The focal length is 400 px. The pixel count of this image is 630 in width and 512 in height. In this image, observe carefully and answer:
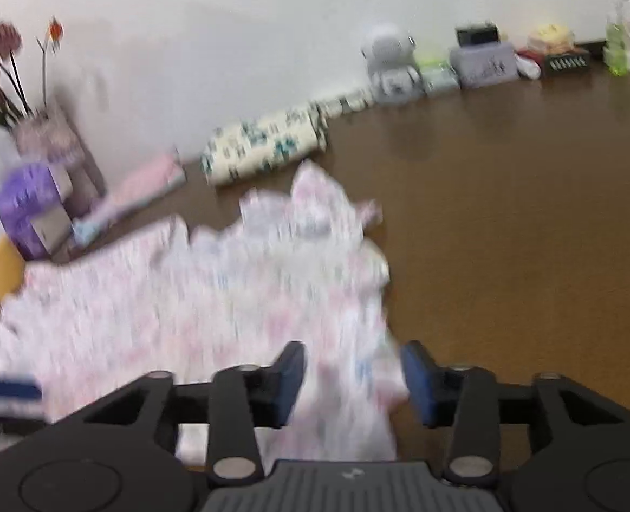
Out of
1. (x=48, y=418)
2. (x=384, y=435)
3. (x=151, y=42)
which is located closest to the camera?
(x=384, y=435)

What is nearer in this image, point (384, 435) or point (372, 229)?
point (384, 435)

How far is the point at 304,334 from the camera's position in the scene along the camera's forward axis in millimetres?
251

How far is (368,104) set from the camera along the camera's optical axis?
655 mm

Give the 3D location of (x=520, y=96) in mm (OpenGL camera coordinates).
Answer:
(289, 230, -493)

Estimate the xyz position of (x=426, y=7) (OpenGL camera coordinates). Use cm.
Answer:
(18.5, 43.5, -59.2)

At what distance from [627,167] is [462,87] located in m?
0.38

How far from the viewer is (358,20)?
61.7 centimetres

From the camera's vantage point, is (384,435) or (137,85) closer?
(384,435)

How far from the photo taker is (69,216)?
2.253 ft

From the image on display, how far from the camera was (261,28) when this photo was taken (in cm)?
63.3

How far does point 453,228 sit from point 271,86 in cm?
52.7

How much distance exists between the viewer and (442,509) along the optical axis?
1.78 inches

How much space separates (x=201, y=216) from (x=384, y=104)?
35.2cm

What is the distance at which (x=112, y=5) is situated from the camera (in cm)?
60.0

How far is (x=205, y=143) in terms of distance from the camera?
76.1cm

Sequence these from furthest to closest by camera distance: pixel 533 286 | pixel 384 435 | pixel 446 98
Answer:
pixel 446 98, pixel 533 286, pixel 384 435

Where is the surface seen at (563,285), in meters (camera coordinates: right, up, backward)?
(0.150, -0.019, -0.212)

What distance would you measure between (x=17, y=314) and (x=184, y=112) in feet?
1.61

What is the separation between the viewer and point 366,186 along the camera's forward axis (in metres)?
0.40

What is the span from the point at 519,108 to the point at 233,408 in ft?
1.72

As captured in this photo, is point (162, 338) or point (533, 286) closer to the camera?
point (533, 286)

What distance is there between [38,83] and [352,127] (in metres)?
0.71
